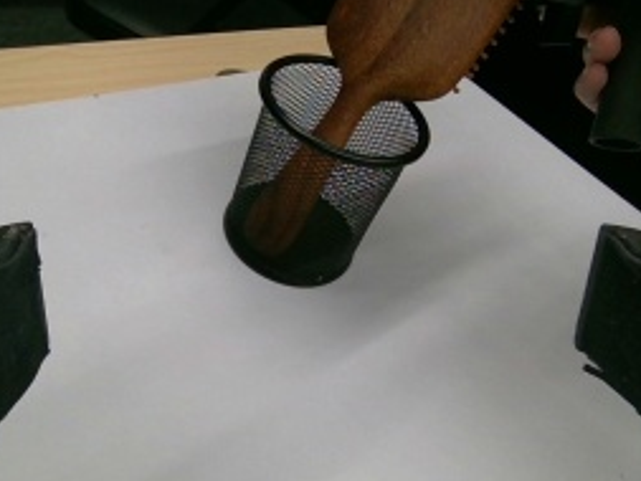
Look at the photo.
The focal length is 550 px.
> Distance of point (244, 282) from the lens?
307 mm
> Is point (163, 421) set back farther from the camera than point (13, 41)? (yes/no)
no
> Check which of point (214, 120) and point (581, 216) is farther from the camera.
point (581, 216)
> Guess how far point (67, 36) is from the lens.
1520 mm
> How far does point (214, 120) sit from point (581, 216)?
319 mm
> Along the viewing direction, how far away is point (11, 158)?
308 mm
> Next, the distance between point (67, 36) and point (13, 41).
149 mm
